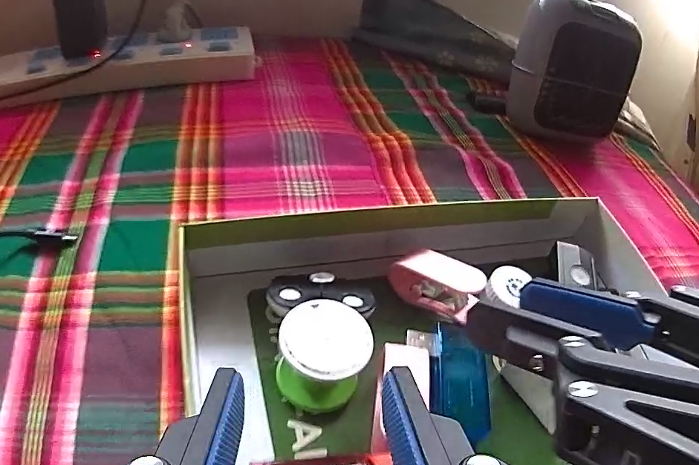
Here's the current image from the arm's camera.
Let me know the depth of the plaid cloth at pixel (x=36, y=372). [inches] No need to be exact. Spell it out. Seven inches.
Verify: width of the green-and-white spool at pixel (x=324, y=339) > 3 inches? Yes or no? No.
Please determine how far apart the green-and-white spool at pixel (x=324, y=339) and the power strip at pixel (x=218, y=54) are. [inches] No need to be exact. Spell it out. Eleven inches.
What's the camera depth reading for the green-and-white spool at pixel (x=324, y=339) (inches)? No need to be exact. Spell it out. Six inches.
